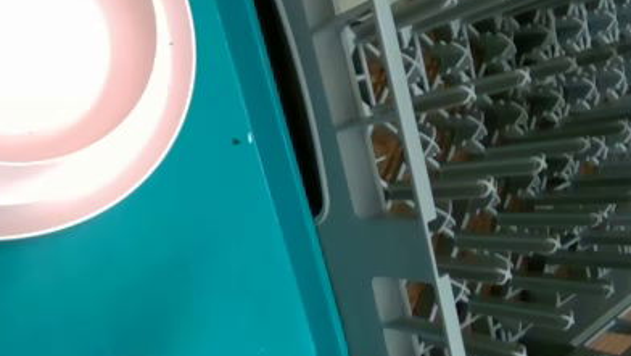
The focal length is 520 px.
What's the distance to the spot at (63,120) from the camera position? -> Approximately 25.5 centimeters
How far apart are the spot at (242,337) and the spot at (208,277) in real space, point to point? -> Approximately 4.3 centimeters
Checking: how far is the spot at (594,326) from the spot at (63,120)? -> Approximately 40.8 centimeters
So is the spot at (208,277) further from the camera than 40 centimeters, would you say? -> Nope
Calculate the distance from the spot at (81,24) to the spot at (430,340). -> Approximately 24.3 centimeters
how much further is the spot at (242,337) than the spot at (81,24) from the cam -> Approximately 4.2 centimeters
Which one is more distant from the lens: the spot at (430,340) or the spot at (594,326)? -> The spot at (594,326)
